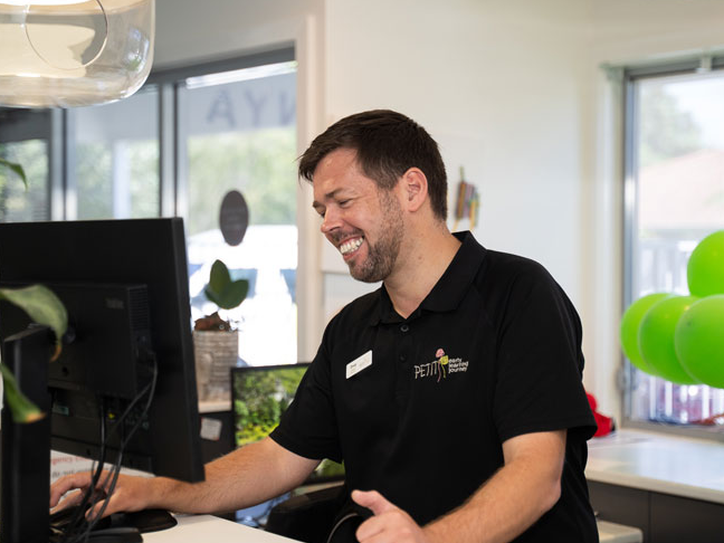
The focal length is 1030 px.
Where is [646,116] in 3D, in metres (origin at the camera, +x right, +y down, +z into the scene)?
(1.22, -0.66, 4.41)

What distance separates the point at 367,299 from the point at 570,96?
255 cm

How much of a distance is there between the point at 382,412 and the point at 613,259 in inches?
109

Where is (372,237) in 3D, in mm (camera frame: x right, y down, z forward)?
(21, -66, 2004)

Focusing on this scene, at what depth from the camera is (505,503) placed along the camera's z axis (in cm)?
158

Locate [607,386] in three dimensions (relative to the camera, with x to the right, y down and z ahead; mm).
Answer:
(1054, 492, 4414)

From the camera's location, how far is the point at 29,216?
4873 mm

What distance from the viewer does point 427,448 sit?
73.7 inches

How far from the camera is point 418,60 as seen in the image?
3.80m

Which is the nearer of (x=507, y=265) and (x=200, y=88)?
(x=507, y=265)

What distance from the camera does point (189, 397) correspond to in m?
1.39

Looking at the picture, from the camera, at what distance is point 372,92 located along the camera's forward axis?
11.9 ft

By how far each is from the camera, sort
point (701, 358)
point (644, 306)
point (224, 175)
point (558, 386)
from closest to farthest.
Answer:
point (558, 386), point (701, 358), point (644, 306), point (224, 175)

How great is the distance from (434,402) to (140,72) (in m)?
0.78

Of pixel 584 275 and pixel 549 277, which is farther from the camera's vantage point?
pixel 584 275

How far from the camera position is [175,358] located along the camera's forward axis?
1.38m

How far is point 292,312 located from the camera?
12.6ft

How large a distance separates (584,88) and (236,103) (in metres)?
1.50

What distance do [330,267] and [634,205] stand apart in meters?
1.62

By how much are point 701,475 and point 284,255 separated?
5.55 ft

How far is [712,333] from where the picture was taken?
113 inches

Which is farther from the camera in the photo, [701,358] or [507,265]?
[701,358]

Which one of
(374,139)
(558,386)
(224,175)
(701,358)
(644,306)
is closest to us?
(558,386)
